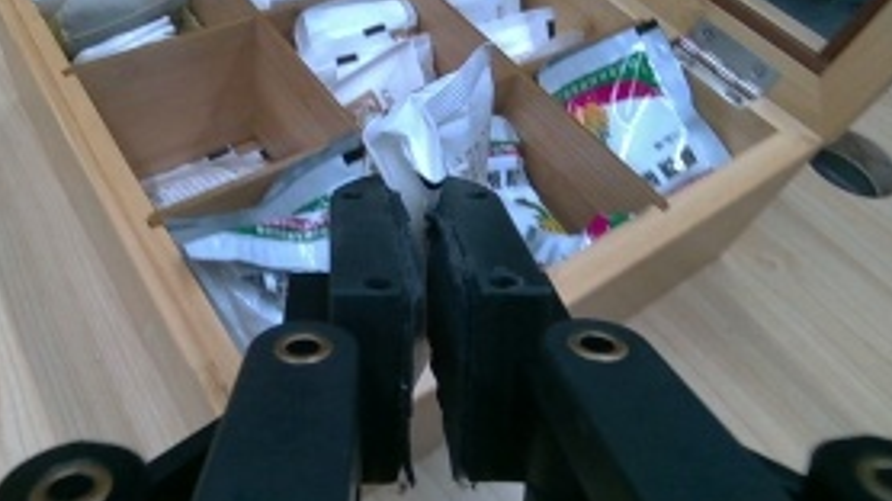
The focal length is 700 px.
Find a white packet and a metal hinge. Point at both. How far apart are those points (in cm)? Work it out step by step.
White packet: pixel (620, 85), depth ≈ 27.1 cm
Metal hinge: pixel (720, 62), depth ≈ 27.1 cm
Offset in the image plane ≈ 4.0 cm
Depth offset = 27.1 - 27.1 = 0.0 cm
Distance = sqrt(offset in the image plane^2 + depth offset^2) = sqrt(4.0^2 + 0.0^2) = 4.0 cm
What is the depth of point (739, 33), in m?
0.267
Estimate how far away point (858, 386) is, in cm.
27.1
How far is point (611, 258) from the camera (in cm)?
20.5
